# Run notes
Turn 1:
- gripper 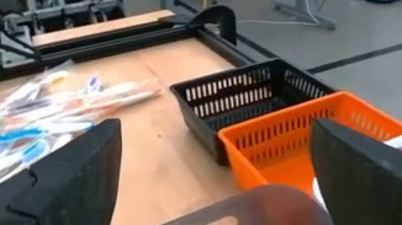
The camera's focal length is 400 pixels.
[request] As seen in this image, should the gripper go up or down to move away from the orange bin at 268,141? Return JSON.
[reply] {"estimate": "up"}
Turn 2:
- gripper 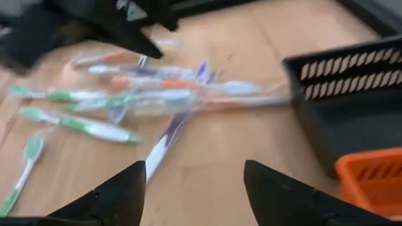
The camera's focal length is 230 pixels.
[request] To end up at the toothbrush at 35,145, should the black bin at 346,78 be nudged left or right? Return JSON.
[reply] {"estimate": "left"}
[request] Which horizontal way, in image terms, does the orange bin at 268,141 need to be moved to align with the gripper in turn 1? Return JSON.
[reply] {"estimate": "left"}
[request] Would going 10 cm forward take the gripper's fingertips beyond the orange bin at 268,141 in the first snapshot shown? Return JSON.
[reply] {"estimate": false}
